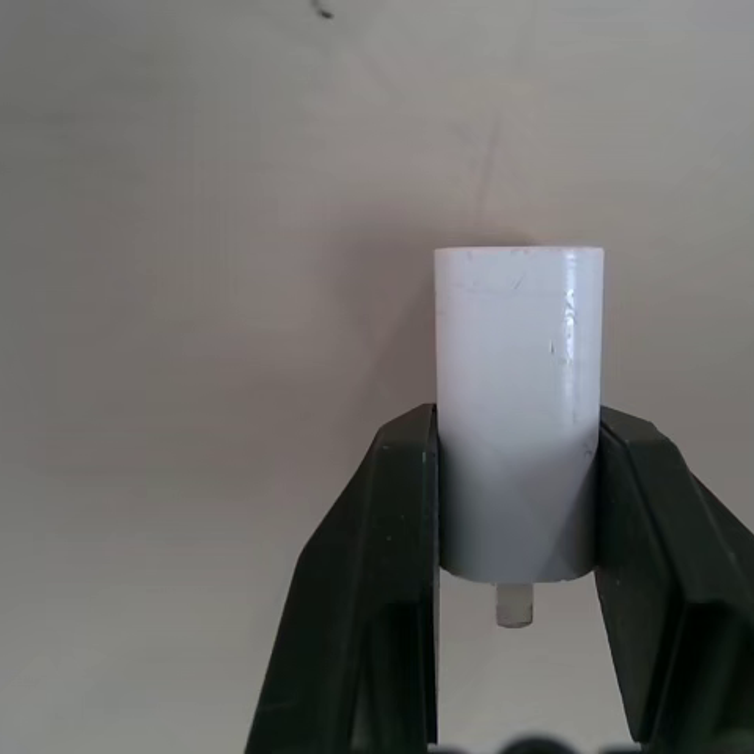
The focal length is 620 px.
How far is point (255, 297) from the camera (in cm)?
10.6
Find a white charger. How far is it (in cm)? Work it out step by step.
Pixel: (517, 413)
Edge pixels: (439, 437), (597, 437)
Span in the image = 597 − 439 = 158 px
Real span ≈ 2.2 cm
Depth = focal length × real span ÷ span in the image = 620 × 2.2 ÷ 158 = 8.6 cm
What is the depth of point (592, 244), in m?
0.108
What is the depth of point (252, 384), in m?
0.109
